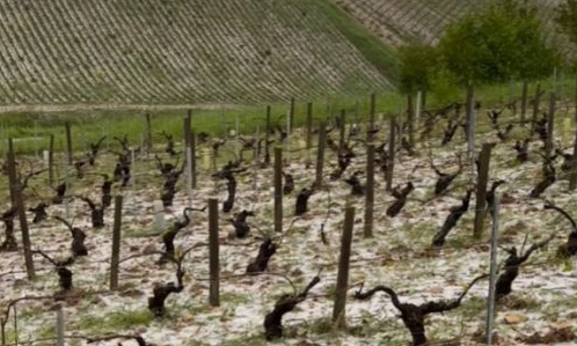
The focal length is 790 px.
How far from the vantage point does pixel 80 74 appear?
45.9 m

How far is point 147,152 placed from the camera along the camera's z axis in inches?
784

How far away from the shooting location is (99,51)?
49.9 meters

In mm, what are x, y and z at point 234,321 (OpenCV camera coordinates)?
(-549, 1512, 8074)

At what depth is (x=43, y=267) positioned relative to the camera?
1079cm

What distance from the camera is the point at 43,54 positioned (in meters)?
47.5

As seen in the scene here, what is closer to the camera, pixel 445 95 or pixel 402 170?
pixel 402 170

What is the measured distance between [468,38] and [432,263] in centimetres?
2851

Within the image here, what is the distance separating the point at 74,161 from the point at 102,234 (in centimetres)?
838

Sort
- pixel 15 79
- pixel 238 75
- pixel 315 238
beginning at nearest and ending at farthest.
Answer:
pixel 315 238
pixel 15 79
pixel 238 75

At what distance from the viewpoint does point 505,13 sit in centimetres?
4012

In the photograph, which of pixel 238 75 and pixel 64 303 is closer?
pixel 64 303

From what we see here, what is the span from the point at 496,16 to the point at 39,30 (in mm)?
29206

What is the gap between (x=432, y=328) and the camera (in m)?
7.27

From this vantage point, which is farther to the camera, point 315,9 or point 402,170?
point 315,9

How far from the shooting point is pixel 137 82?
152 ft

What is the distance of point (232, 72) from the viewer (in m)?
51.3

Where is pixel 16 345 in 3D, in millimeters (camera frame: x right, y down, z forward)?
(-2484, 1579, 7299)

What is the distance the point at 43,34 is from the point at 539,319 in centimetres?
4785

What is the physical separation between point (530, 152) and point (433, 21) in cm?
5703

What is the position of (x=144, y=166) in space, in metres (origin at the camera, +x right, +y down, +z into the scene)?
(-3.51, -0.17, 19.29)

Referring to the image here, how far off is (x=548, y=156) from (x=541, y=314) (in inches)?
245

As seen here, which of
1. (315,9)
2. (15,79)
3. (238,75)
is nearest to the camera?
(15,79)
